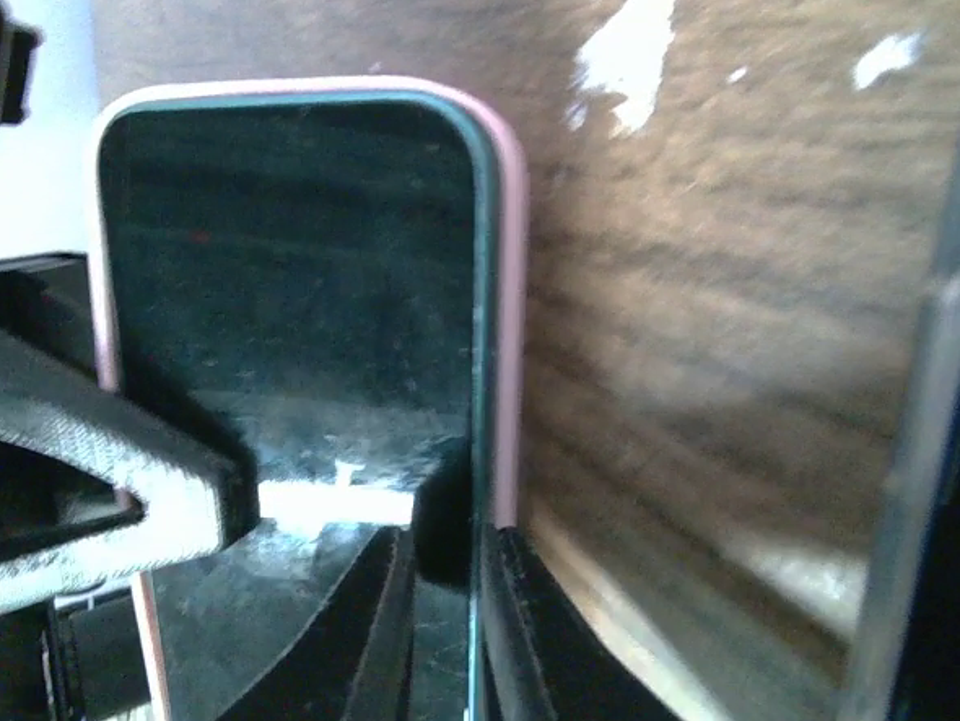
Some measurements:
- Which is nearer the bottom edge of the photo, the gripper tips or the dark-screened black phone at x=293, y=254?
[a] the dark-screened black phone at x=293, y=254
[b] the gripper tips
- [b]
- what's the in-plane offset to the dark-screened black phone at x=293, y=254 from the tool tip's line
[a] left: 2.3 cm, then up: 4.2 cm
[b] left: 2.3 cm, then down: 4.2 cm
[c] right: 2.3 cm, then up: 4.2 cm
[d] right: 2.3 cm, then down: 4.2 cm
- [a]
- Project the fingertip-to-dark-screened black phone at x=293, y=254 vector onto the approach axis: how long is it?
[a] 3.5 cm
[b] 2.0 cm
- [b]
